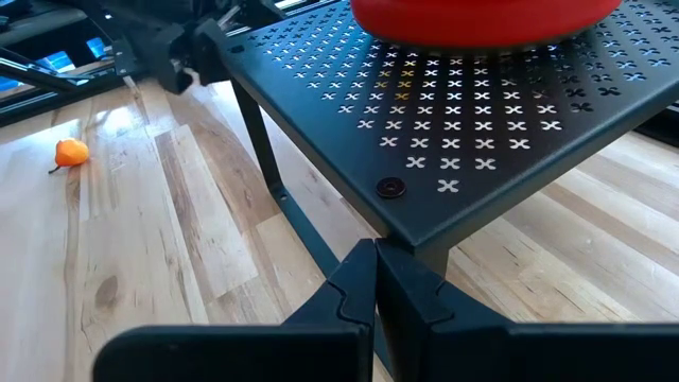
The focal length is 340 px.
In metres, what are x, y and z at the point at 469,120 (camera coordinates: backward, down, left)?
(-0.132, -0.028, -0.048)

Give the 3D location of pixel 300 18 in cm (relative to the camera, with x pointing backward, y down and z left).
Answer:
(-24.6, -12.5, 3.1)

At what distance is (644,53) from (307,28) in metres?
0.182

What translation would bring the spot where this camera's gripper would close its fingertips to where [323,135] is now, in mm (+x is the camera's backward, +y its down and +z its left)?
(-29, -42, 19)

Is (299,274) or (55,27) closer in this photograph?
(299,274)

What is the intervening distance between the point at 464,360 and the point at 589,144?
0.338 feet

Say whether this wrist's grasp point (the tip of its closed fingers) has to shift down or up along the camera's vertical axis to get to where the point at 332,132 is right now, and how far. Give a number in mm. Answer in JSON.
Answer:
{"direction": "up", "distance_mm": 43}

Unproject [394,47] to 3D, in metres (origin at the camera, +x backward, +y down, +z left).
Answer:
(-0.191, -0.081, -0.028)

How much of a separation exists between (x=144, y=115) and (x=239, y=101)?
0.997 feet

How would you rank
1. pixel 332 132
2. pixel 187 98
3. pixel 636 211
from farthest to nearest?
pixel 187 98
pixel 636 211
pixel 332 132

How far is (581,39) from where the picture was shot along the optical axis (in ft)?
0.529

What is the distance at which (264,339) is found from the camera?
1.38 inches

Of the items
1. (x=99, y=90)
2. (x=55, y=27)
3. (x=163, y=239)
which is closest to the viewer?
(x=163, y=239)

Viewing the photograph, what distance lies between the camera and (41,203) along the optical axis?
36.5cm

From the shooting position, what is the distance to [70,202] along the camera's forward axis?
1.180 ft

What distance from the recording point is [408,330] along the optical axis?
7.0 cm

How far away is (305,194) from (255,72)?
14.1 cm

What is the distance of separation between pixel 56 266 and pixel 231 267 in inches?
6.44

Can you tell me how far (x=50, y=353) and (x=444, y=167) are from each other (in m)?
0.290

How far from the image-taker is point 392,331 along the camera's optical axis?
83mm

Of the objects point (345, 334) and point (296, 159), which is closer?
point (345, 334)

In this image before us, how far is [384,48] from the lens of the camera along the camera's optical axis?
0.191 m

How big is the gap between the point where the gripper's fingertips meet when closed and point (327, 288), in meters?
0.040

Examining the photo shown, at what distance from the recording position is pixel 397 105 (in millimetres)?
147

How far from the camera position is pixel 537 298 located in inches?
8.29

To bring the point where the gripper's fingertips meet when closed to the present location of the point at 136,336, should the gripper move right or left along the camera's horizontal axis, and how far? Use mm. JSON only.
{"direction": "left", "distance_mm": 32}

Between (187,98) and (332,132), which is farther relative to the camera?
(187,98)
